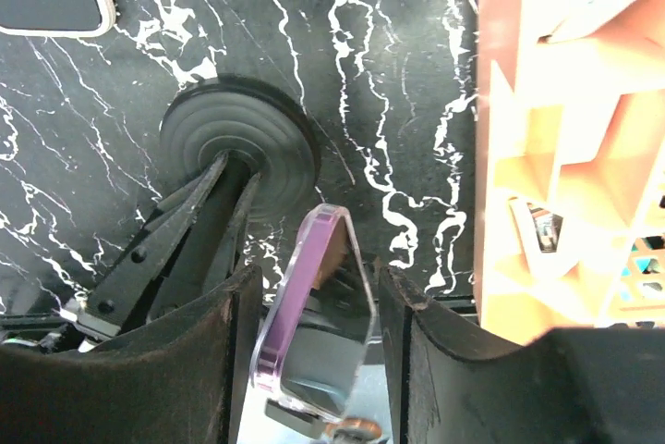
[INFO] hand lateral shift for the phone near <20, 18>: Left: 17.7 cm
[INFO] forward gap from the fingertips along the gripper's axis to the phone near <20, 18>: 16.2 cm
